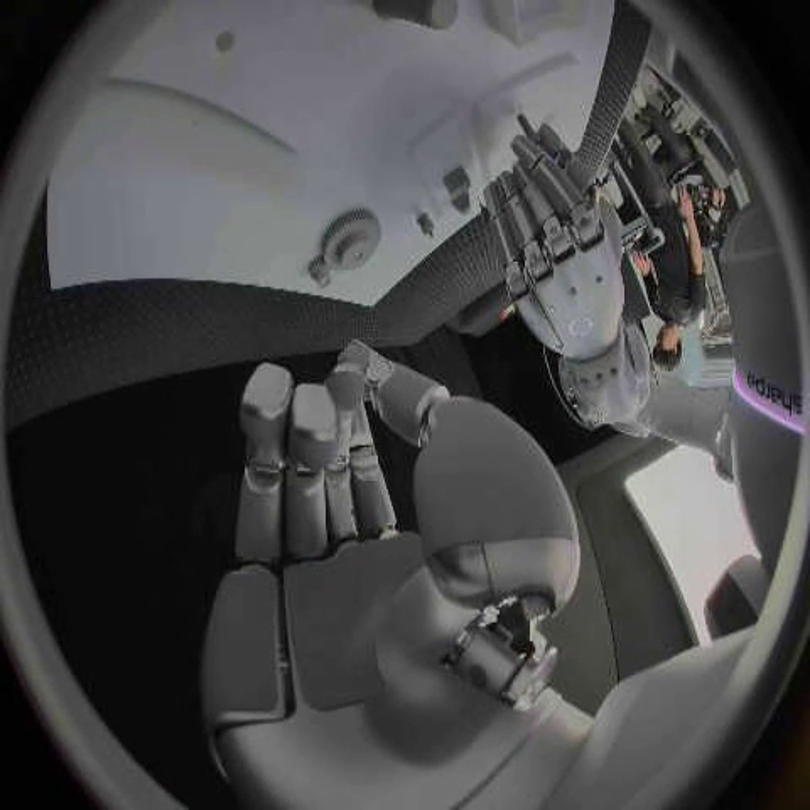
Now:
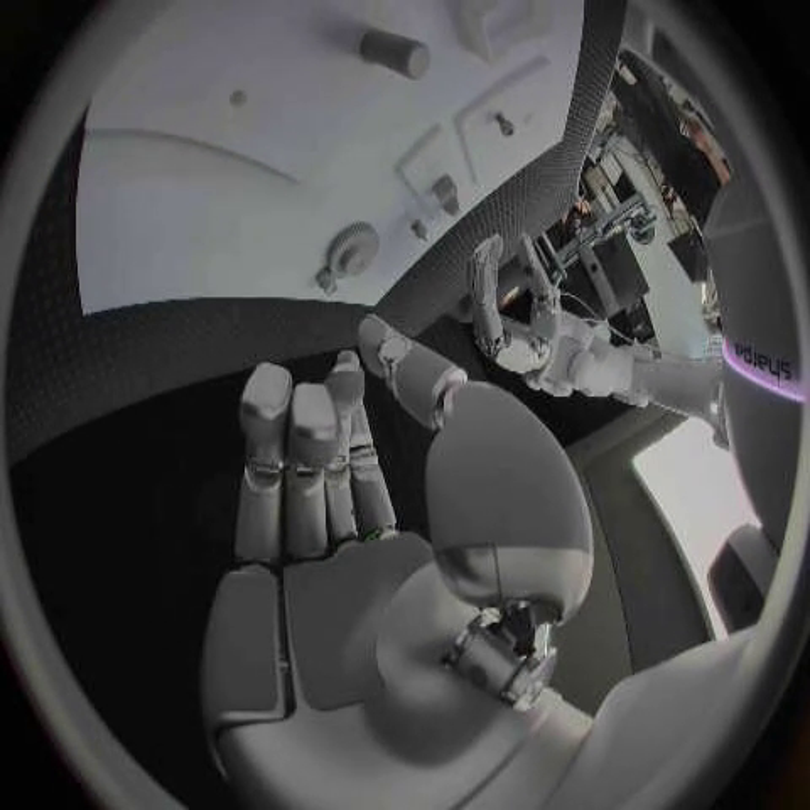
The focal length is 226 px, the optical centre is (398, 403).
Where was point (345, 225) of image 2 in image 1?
[343, 209]
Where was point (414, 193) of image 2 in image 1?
[422, 182]
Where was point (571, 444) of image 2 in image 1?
[561, 463]
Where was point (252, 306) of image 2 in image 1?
[238, 293]
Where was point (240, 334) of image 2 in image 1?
[225, 323]
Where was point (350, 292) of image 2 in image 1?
[346, 288]
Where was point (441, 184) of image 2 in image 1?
[453, 177]
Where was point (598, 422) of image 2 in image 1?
[589, 443]
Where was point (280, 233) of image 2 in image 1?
[271, 212]
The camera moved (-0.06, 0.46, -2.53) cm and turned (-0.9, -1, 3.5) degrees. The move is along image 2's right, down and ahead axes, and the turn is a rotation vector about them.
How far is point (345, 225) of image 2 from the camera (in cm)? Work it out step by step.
Match in image 1: (343, 209)
Lens distortion: too large to triangulate
Estimated depth: about 19.1 cm
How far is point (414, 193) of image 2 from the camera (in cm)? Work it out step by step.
Match in image 1: (422, 182)
Lens distortion: too large to triangulate
Estimated depth: about 19.9 cm
